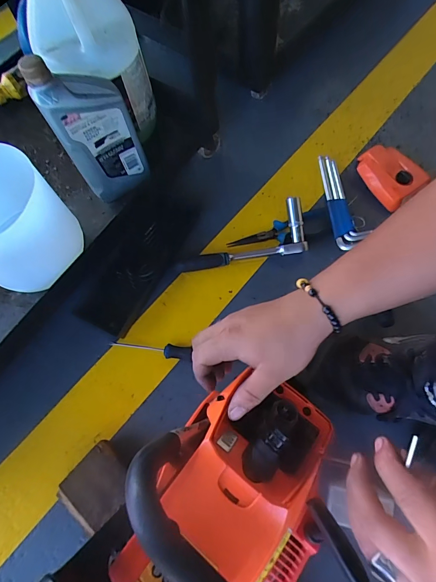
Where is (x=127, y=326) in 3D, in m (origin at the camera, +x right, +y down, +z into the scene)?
(-0.152, 0.059, 0.574)

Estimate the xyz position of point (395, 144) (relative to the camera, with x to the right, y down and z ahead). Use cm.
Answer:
(36.4, -30.0, 69.9)

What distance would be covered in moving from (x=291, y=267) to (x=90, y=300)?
0.343m

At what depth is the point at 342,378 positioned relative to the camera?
1.517 ft

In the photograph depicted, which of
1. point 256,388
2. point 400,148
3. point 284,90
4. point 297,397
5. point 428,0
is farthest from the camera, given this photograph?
point 428,0

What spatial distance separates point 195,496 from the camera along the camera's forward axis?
0.978 feet

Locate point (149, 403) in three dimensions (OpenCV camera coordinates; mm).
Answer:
(-108, 178, 538)

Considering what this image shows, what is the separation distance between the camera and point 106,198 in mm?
591

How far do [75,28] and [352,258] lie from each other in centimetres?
47.1

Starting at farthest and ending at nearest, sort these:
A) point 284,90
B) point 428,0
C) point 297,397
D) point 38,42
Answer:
point 428,0 → point 284,90 → point 38,42 → point 297,397

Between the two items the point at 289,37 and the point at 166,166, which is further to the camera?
the point at 289,37

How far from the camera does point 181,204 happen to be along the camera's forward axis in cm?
66.0

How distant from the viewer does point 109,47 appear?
0.485 metres

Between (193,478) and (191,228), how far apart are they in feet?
1.531

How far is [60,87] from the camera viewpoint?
430 millimetres

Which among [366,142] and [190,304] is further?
[366,142]

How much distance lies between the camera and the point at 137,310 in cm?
57.9

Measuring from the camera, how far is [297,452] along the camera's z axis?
0.359 meters

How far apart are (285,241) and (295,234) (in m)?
0.025

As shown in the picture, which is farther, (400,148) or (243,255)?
(400,148)

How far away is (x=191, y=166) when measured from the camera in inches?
26.62

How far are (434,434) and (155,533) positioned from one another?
0.382 metres

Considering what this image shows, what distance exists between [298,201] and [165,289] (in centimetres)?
27.6
